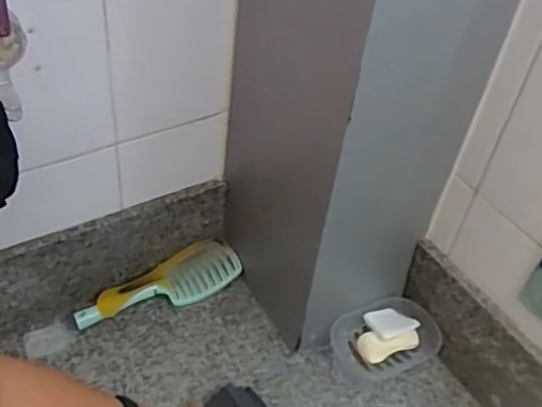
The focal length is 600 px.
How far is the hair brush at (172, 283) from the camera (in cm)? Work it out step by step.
Opposite edges: (78, 330), (232, 248)
Physical size across the view ~ 25.8 cm
Size in the image = sqrt((232 - 78)**2 + (330 - 248)**2) = 174 px
Distance from the camera = focal length * physical size / size in the image = 600 * 25.8 / 174 = 89.0 cm
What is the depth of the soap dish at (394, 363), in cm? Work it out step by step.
Opposite edges: (333, 369), (436, 323)
Physical size across the view ~ 15.9 cm
Size in the image = sqrt((436 - 333)**2 + (369 - 323)**2) = 113 px
Distance from the camera = focal length * physical size / size in the image = 600 * 15.9 / 113 = 84.4 cm
